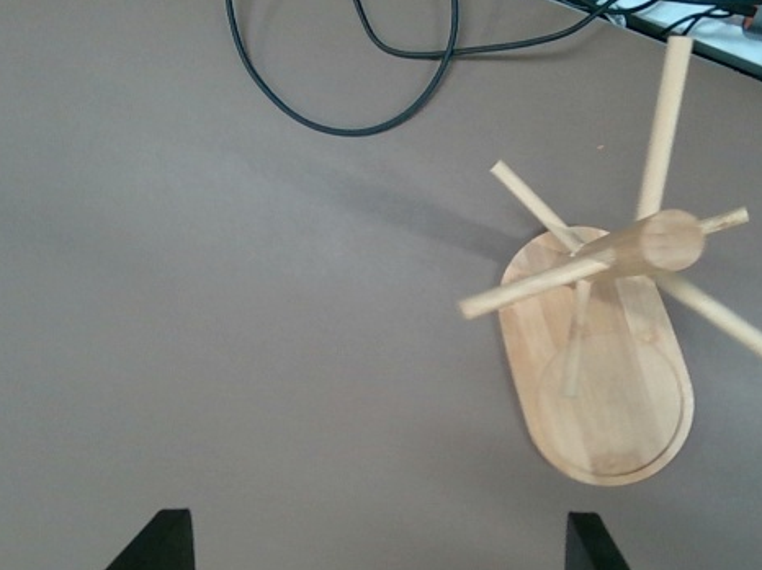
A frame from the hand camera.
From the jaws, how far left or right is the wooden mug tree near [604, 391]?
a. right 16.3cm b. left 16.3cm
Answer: a
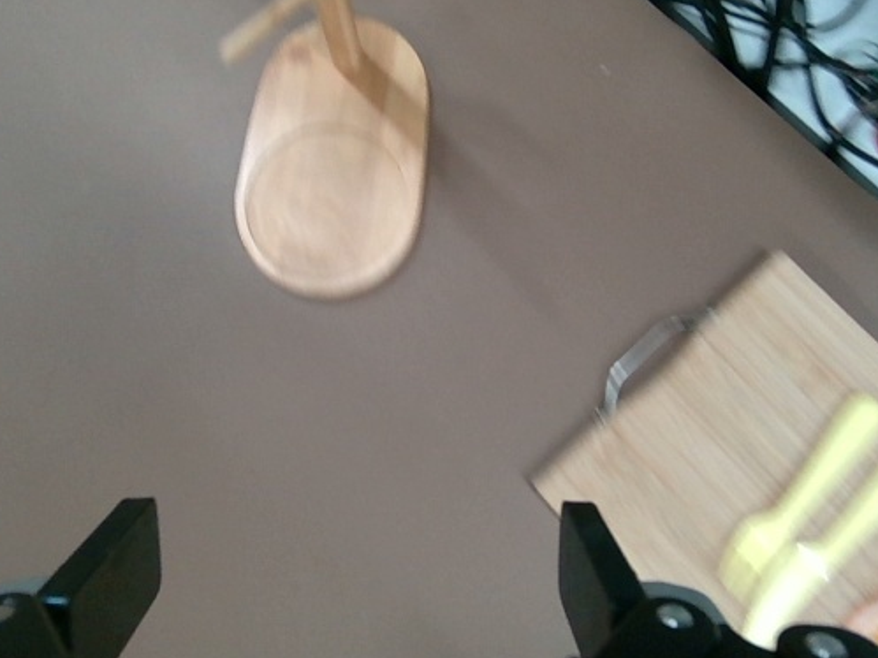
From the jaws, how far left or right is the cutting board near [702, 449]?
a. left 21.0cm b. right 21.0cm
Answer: b
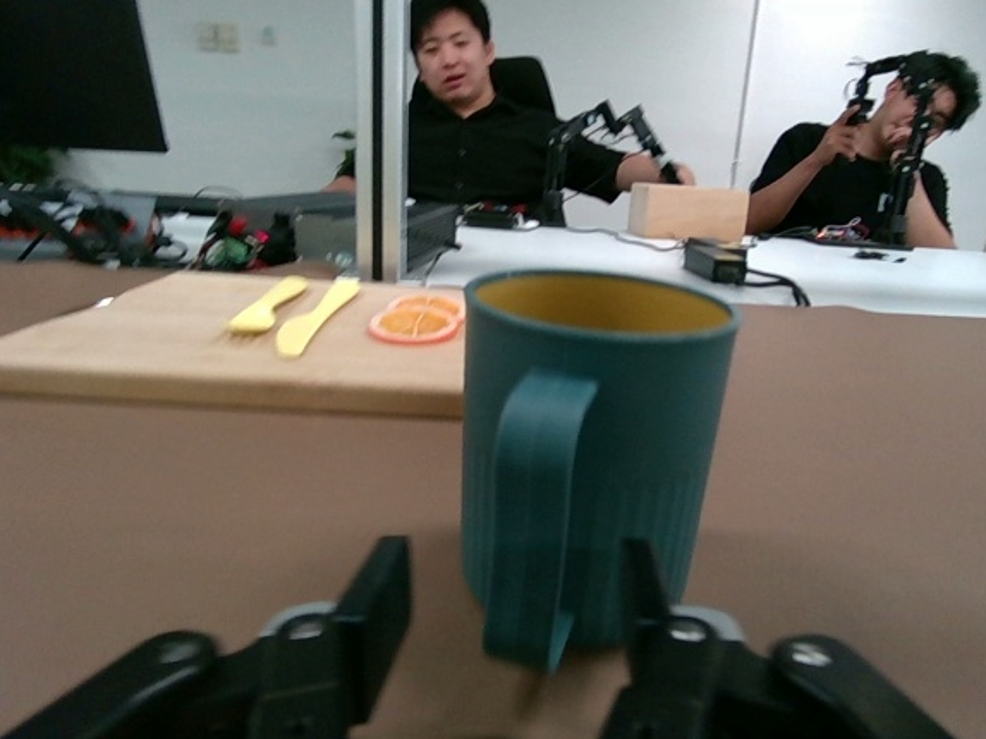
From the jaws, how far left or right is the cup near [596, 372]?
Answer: Right 2.0cm
